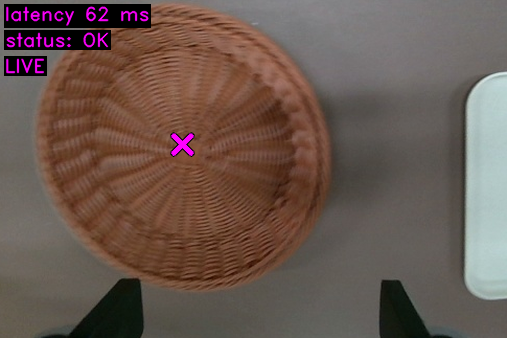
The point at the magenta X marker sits 302 mm from the gripper's fingertips.
